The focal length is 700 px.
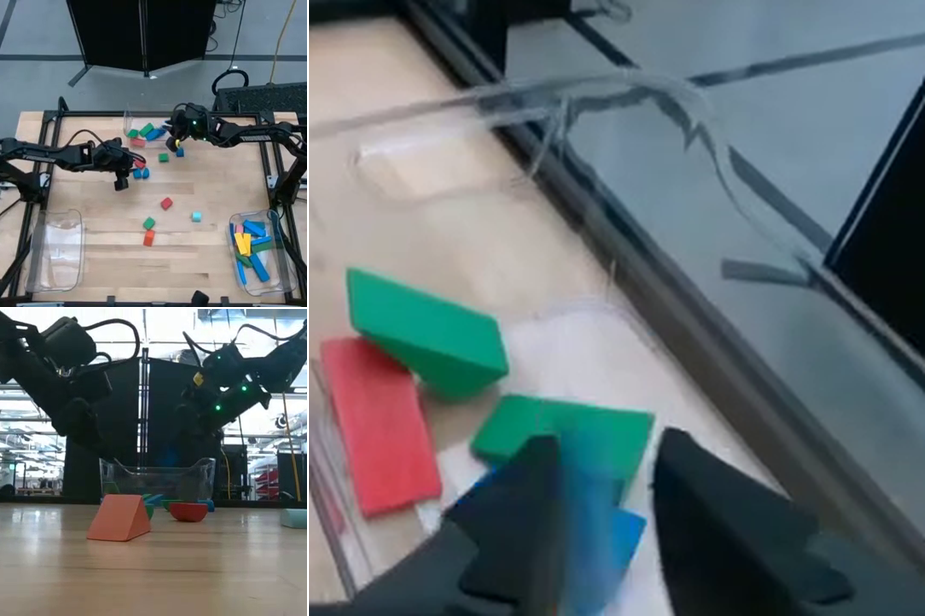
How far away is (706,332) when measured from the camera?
0.981 ft

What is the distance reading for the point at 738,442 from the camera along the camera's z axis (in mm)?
282

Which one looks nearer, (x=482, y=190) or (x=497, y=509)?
(x=497, y=509)

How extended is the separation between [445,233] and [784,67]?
233.7 cm

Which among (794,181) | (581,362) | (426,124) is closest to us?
(581,362)

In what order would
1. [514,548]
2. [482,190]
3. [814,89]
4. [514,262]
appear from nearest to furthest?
[514,548] < [514,262] < [482,190] < [814,89]

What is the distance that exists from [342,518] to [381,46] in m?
0.345

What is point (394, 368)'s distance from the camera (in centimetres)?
25.4

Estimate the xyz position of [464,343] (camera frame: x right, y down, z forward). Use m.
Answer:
(-0.058, 0.014, 0.262)

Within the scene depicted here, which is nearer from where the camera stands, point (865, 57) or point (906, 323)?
point (906, 323)

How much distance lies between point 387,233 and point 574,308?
0.102m

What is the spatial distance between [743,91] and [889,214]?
3.371 feet

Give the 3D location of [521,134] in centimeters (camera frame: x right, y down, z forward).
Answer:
(-5.5, -9.8, 39.7)

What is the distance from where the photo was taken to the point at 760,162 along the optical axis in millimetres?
2029

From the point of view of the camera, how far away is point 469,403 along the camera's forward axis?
10.82 inches

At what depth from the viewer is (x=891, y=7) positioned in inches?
114.29

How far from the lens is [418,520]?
237mm

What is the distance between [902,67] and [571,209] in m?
2.556

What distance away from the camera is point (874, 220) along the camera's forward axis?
147.4 cm

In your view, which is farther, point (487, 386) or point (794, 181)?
point (794, 181)

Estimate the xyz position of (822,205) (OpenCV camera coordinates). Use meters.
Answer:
(0.537, -0.268, 1.923)

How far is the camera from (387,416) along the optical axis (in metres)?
0.248

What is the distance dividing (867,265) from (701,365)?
131.2cm
